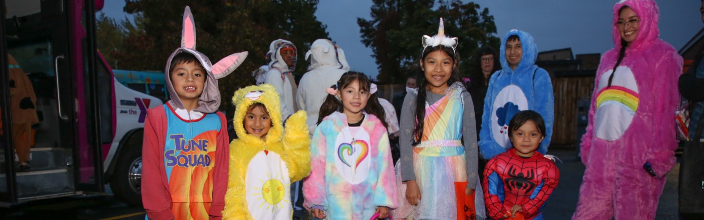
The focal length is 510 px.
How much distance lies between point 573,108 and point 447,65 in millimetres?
13814

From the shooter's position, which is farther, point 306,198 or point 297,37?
point 297,37

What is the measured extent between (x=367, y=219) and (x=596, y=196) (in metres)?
1.72

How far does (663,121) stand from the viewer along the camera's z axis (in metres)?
3.49

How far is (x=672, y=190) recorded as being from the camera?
292 inches

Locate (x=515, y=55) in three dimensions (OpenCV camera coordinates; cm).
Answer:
(134, -45, 415)

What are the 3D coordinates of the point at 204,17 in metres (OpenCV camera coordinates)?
(-5.92, -3.70, 20.39)

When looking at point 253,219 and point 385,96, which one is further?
point 385,96

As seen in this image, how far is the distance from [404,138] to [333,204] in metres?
0.67

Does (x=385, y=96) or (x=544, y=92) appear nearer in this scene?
(x=544, y=92)

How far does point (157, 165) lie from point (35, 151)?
3603 mm

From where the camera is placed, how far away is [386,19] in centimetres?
3316

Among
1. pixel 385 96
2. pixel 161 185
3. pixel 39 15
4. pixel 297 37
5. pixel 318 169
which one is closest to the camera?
pixel 161 185

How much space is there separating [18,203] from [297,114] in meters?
3.47

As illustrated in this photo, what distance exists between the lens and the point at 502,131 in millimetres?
4051

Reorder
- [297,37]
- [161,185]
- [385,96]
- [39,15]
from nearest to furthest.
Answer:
1. [161,185]
2. [39,15]
3. [385,96]
4. [297,37]

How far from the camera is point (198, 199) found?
10.2 ft

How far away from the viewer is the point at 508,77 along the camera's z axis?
13.7ft

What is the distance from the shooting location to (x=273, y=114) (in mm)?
3455

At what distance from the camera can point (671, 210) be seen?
19.6ft

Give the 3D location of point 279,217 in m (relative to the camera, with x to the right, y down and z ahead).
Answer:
(-0.48, 0.72, 3.40)

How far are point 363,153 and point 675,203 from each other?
502 centimetres

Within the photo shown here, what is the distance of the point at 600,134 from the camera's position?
3783 mm
